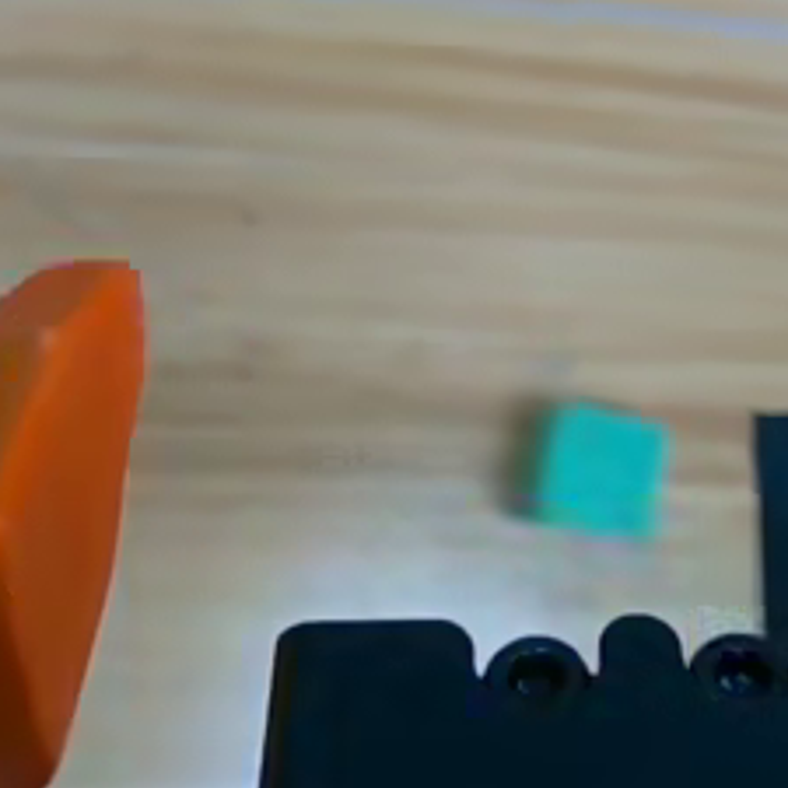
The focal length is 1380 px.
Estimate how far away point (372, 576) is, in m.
0.47
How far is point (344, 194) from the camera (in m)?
0.50
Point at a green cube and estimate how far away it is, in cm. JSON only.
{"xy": [600, 460], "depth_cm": 45.5}
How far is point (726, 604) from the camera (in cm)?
49.3
